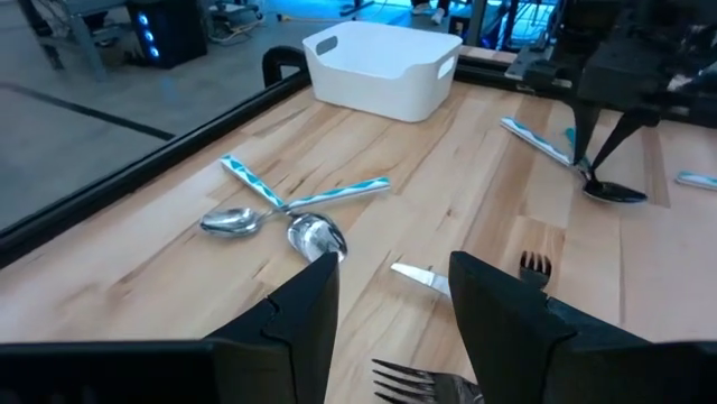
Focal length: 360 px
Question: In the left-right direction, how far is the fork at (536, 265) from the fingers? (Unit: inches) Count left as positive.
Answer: -4.9

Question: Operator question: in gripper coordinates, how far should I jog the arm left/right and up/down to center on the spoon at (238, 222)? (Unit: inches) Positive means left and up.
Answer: (+4.7, -2.7)

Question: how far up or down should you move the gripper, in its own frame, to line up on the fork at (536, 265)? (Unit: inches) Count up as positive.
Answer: -3.3

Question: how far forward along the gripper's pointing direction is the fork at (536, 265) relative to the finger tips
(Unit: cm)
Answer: 15.3

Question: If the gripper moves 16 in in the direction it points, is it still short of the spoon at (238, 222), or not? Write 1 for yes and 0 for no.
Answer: 0

